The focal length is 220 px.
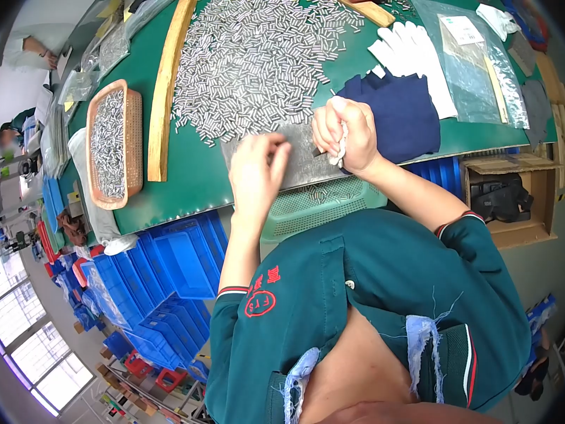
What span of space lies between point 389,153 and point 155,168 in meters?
0.416

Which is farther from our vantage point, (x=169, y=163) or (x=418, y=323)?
(x=169, y=163)

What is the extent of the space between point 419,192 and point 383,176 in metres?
0.059

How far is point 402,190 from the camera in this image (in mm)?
247

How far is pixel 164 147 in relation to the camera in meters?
0.375

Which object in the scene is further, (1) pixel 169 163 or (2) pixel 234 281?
(1) pixel 169 163

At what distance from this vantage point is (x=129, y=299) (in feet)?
2.731

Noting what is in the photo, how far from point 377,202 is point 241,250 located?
269 mm

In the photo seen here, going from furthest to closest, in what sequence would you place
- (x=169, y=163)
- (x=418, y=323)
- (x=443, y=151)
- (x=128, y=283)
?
1. (x=128, y=283)
2. (x=169, y=163)
3. (x=443, y=151)
4. (x=418, y=323)

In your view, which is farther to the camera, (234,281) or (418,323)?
(234,281)

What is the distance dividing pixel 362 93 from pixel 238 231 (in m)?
0.275

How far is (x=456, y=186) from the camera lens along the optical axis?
1.503 ft

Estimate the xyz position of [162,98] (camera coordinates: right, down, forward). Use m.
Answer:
(-0.234, -0.226, 0.336)

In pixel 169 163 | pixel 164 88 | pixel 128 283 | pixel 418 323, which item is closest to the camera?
pixel 418 323

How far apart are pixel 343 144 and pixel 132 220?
20.58 inches

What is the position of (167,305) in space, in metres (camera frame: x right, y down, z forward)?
(-0.883, 0.713, 1.383)

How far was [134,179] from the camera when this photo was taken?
0.388 m

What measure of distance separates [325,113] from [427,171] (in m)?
0.672

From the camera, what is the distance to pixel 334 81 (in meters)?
0.280

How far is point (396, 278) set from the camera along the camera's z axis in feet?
0.550

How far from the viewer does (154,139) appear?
36.3 cm

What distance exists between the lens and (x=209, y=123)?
0.346m

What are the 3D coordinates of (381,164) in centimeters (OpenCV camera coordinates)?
(12.2, -5.9, 24.1)
